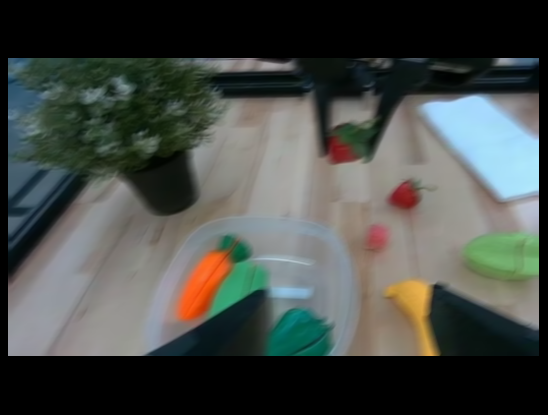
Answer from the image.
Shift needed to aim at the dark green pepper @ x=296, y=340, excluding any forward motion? About 1.0 inches left and 4.0 inches down.
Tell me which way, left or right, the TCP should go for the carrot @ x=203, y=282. Left.
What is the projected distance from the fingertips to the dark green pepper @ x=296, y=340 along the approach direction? Still 4.6 inches.
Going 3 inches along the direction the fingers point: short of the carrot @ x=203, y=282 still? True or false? True.
